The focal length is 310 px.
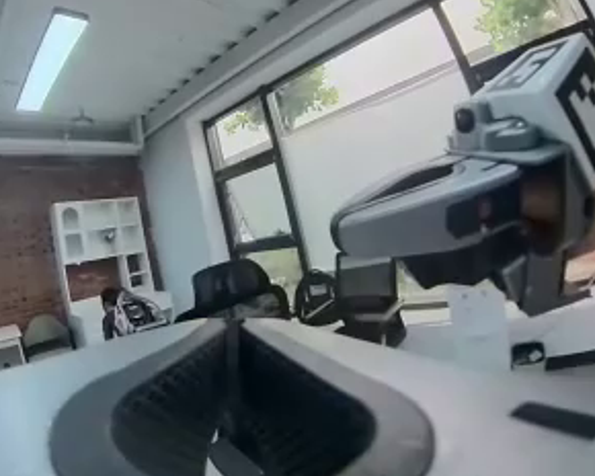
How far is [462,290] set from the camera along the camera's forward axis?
1685 millimetres

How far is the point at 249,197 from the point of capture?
10.522ft

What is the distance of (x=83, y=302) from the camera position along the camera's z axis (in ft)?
9.322

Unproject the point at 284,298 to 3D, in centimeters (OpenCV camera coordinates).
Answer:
(-5.4, 26.5, 138.8)

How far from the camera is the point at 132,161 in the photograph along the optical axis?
354.6 cm

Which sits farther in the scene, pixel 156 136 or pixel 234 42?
pixel 156 136

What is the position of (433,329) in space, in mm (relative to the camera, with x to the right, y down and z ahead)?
(884, 605, 2040)

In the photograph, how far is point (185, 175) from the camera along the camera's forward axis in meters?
3.196

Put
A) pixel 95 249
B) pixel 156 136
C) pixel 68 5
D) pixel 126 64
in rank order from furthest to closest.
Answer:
pixel 156 136, pixel 95 249, pixel 126 64, pixel 68 5

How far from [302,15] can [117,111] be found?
2343 millimetres

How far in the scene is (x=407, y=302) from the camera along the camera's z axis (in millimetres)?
2481

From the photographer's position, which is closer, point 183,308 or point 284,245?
point 284,245

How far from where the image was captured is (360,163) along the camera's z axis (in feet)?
8.329

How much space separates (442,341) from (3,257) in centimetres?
376.9

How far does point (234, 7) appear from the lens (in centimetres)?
182.1

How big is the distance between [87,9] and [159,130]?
2.048m

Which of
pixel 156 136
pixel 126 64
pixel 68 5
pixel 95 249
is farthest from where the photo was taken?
pixel 156 136

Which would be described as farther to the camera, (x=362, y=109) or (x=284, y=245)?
(x=284, y=245)

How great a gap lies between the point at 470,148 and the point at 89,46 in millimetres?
2581

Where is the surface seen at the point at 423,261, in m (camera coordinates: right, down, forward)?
(0.075, 0.015, 0.189)

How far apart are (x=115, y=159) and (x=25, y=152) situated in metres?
1.150

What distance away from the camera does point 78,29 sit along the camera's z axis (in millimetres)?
1113

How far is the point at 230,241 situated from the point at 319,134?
60.03 inches
